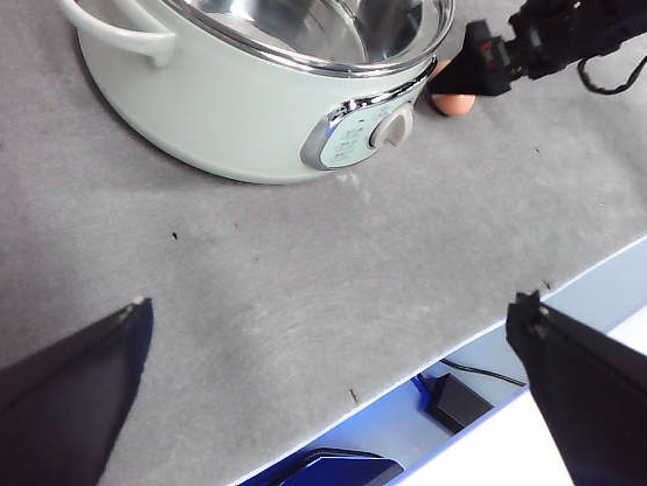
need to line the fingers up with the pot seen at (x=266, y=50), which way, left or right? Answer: Left
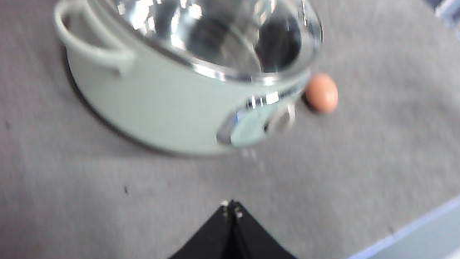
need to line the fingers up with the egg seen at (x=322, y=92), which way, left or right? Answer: Right
